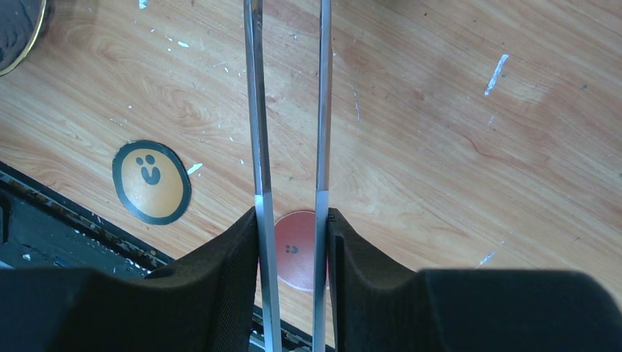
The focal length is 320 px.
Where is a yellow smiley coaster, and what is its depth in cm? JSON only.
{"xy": [149, 175], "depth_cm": 29.4}
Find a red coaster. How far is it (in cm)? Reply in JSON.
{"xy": [294, 226], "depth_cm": 28.1}
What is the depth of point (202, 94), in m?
0.25
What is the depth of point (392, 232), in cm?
26.1
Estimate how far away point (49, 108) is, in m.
0.29
